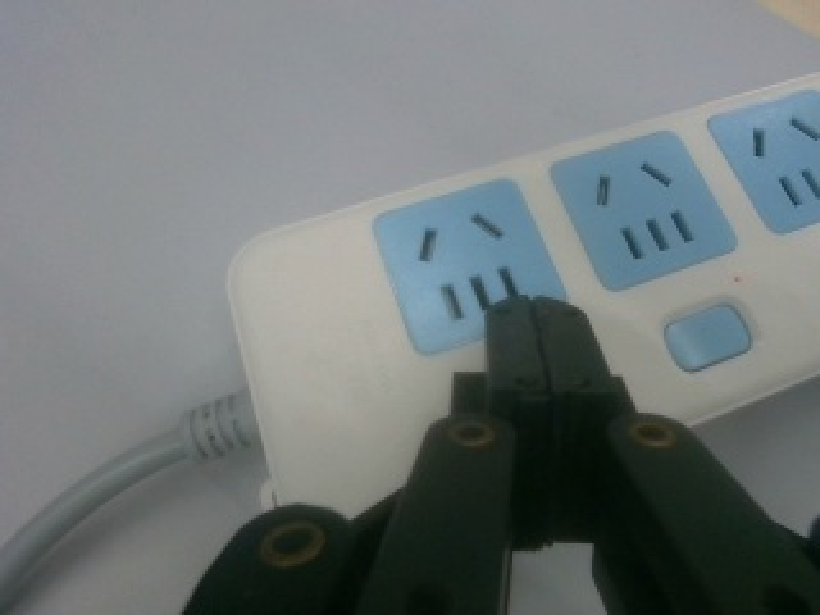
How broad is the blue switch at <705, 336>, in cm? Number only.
1.1
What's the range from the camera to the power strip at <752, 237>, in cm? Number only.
12.6
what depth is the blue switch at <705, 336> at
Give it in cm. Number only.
11.7
